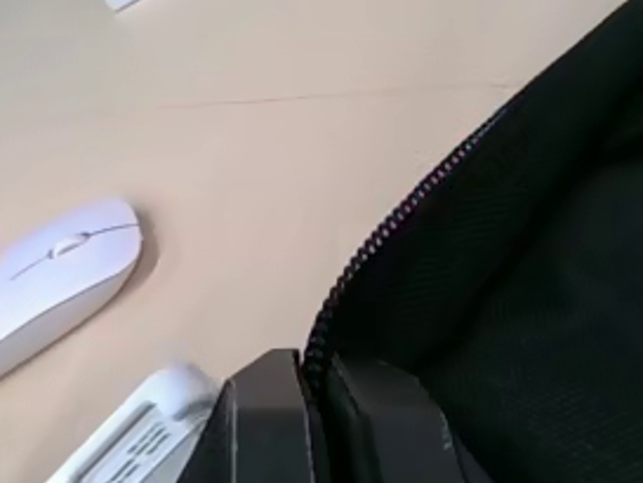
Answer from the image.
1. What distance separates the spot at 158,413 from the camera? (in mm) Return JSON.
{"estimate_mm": 176}
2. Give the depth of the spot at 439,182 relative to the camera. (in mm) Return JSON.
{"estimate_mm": 102}
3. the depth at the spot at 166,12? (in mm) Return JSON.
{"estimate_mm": 493}
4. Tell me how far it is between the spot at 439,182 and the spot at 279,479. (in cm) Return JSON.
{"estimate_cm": 4.4}
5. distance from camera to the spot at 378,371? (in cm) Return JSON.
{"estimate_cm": 8.9}
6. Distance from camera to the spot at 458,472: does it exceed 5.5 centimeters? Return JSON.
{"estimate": true}
